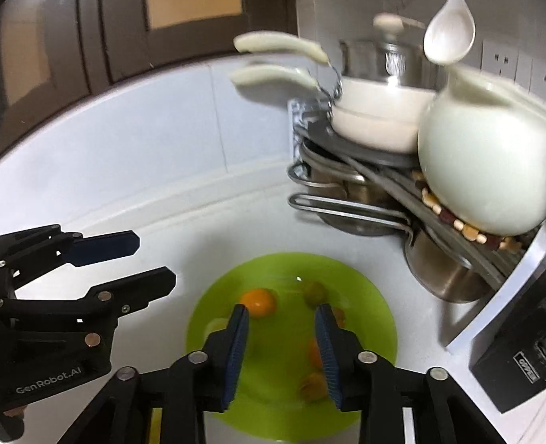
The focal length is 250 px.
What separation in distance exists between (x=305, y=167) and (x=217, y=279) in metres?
0.206

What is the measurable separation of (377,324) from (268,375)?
0.126m

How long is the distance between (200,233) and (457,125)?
0.374 meters

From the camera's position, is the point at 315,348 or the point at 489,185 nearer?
the point at 489,185

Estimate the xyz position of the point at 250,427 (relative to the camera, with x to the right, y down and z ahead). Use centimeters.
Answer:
(-2.2, 17.5, 15.8)

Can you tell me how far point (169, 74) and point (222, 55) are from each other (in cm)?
11.7

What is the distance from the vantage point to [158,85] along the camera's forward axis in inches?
12.39

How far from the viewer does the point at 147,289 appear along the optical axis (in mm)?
119

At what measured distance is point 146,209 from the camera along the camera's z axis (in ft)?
1.343

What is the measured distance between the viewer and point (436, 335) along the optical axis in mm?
219

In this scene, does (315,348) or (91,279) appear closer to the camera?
(315,348)

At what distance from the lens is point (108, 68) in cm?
30.2

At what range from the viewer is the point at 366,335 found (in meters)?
0.225

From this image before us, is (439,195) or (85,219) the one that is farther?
(85,219)

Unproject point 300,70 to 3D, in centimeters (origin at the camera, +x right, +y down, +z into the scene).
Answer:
(3.7, -21.7, 30.2)

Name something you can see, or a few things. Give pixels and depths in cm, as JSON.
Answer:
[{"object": "green plate", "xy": [278, 373], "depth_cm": 21.0}]

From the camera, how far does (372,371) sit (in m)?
0.063

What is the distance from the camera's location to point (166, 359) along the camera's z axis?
0.748 feet
